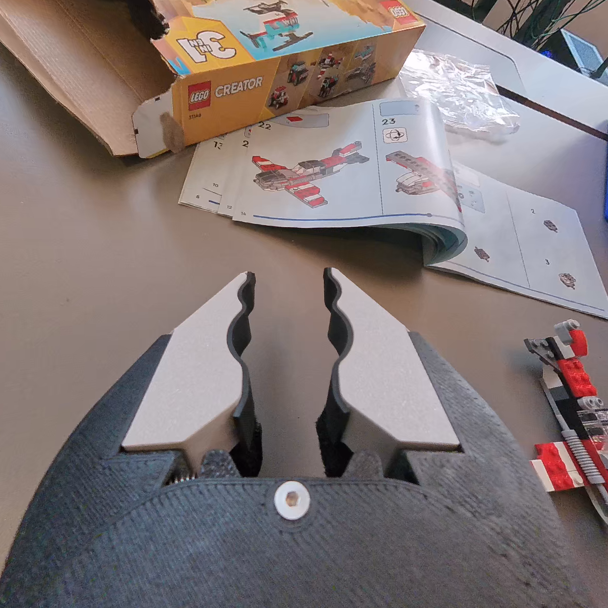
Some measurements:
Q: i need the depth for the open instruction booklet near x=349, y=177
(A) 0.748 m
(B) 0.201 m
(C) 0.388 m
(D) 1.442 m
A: (B) 0.201 m
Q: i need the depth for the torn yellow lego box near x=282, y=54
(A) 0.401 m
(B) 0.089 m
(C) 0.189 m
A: (C) 0.189 m
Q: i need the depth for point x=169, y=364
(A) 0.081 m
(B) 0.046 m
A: (A) 0.081 m
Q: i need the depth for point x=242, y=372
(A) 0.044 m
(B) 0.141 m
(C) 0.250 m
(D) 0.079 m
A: (D) 0.079 m
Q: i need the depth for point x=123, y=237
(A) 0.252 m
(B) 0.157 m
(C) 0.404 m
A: (B) 0.157 m
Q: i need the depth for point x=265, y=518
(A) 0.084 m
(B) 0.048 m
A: (B) 0.048 m
